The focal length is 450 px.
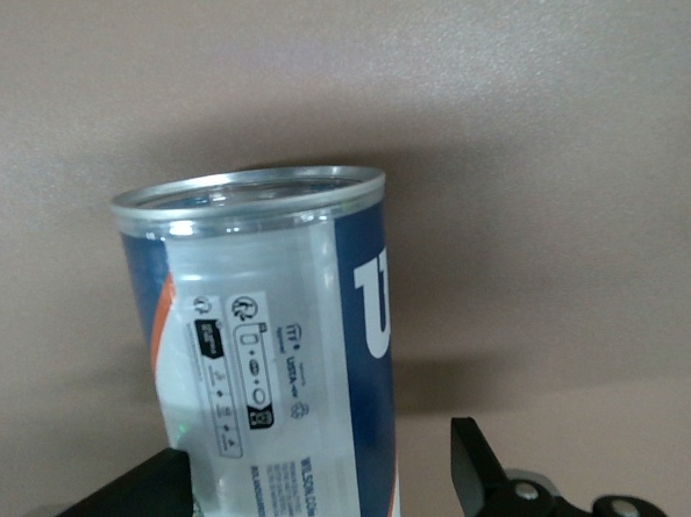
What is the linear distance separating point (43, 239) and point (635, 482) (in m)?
0.274

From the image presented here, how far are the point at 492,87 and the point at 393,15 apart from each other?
0.133 feet

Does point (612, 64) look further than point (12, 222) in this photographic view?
No

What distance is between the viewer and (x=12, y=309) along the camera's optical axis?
0.197 metres

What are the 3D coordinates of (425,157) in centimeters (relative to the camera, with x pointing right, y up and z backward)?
(2.8, 3.6, -16.1)

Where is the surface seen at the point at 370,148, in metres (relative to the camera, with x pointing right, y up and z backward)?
(0.009, 0.040, -0.162)

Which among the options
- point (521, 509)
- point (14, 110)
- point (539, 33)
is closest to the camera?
point (521, 509)

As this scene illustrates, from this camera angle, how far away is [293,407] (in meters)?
0.116

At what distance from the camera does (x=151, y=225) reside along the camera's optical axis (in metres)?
0.105

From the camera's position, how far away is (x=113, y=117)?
0.167 m

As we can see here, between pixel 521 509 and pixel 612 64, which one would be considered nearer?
pixel 521 509

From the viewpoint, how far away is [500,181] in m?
0.160

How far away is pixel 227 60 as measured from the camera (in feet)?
0.514

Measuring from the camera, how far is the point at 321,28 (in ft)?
0.494

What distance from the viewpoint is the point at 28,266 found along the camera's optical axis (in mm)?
190

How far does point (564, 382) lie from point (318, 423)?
0.116 m

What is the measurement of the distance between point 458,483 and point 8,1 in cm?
22.1
